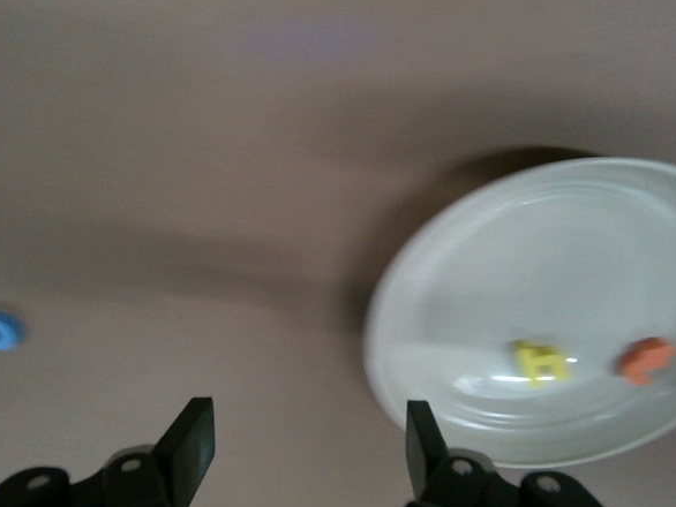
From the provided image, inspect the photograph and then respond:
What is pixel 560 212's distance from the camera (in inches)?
8.53

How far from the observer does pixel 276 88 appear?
7.88 inches

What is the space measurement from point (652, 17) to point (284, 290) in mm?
209

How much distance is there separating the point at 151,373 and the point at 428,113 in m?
0.23

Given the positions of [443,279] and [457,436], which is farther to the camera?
[457,436]

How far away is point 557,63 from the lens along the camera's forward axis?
190mm

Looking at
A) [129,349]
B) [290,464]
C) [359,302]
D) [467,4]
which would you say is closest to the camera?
[467,4]

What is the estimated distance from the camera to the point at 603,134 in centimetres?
20.3

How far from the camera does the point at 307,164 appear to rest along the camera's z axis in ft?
0.71

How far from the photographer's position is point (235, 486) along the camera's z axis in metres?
0.33

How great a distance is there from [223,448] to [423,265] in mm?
201

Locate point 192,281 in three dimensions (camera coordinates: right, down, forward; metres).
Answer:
(-0.081, 0.016, 0.250)

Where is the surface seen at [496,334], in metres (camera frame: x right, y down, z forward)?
(0.091, 0.047, 0.255)

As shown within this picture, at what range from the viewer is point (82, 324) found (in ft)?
0.88

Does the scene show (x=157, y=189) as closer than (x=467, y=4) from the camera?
No

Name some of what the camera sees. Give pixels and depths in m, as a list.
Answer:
- cream-beige round plate (524, 243): 0.226 m

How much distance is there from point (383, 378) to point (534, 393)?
10.2cm

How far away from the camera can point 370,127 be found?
0.21 metres
